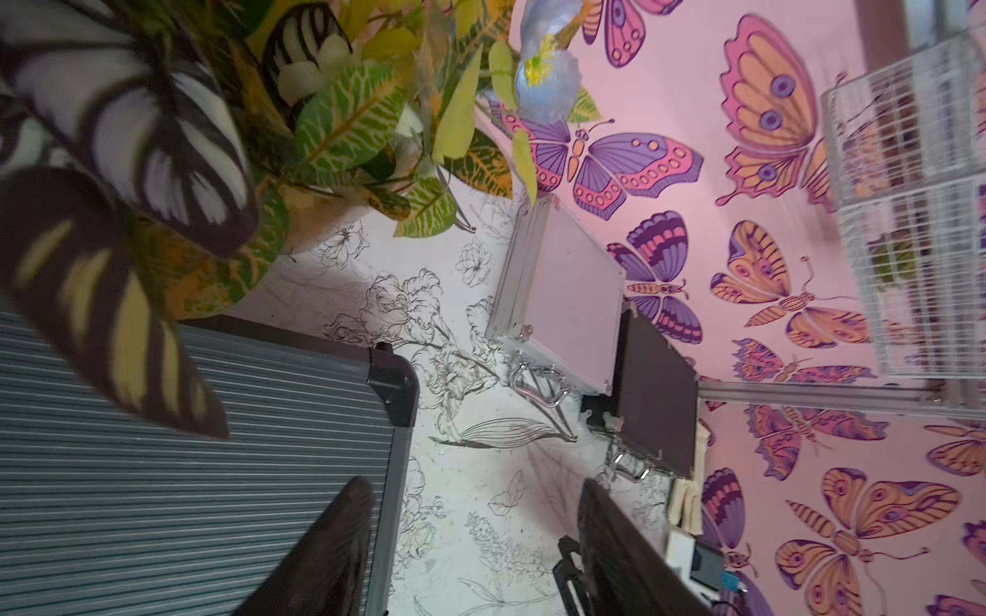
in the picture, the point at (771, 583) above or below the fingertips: below
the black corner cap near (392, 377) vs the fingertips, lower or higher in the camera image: higher
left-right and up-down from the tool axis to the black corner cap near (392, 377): left: 2.5 in, then down: 2.9 in
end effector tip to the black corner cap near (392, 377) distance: 6.8 in
